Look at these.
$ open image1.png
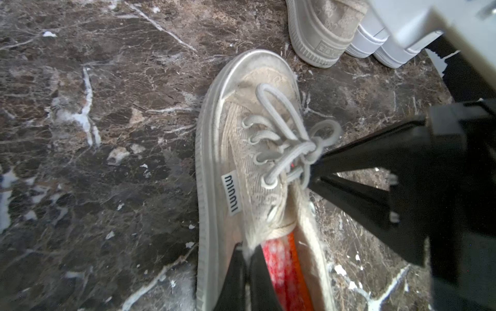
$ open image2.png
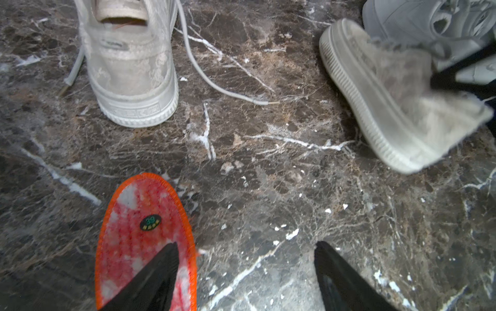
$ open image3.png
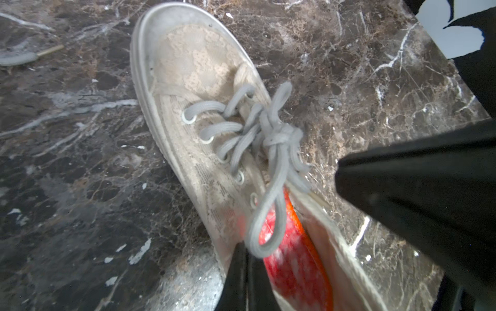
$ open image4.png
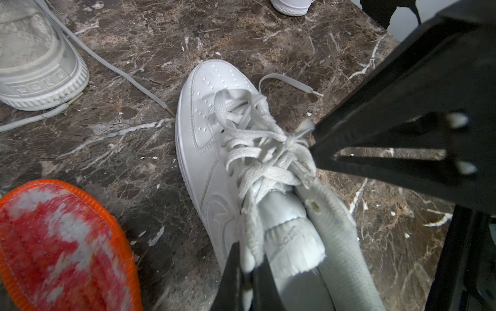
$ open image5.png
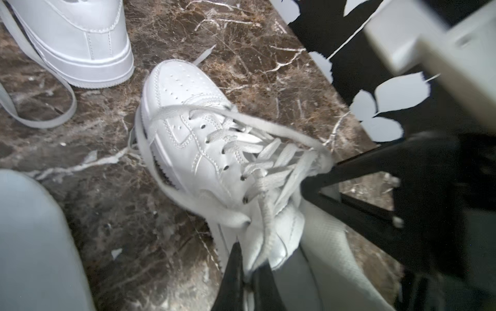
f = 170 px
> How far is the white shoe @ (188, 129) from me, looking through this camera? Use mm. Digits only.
141
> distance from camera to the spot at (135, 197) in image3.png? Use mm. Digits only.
134
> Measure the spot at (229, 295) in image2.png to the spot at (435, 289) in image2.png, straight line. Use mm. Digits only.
269
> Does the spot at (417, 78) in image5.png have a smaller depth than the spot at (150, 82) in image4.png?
No
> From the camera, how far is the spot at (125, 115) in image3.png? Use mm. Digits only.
145
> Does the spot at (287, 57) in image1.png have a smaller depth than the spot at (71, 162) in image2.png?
No
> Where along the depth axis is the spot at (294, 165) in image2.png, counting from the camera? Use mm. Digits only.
228
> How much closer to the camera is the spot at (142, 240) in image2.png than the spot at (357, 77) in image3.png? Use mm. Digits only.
93
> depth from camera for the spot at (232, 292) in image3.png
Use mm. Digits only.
63
